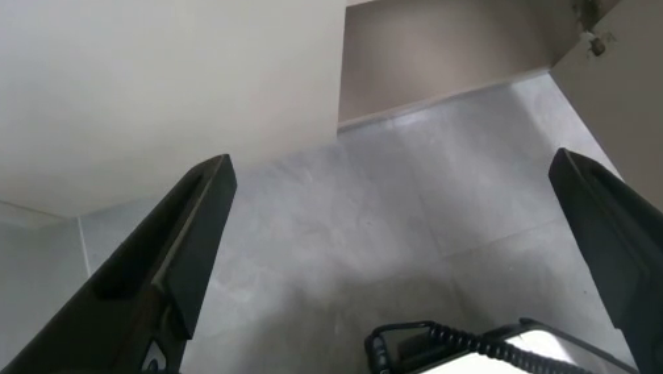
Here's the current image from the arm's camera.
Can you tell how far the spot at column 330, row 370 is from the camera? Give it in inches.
Close to 26.6 in.
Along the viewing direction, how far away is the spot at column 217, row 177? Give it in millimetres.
125 mm from the camera.
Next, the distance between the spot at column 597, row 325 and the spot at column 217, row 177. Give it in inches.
Estimated: 30.8 in.
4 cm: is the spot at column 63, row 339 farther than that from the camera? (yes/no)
Yes.
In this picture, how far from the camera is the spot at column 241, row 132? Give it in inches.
Looks like 20.5 in.
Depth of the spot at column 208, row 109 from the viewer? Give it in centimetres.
It's roughly 43.6 cm from the lens.
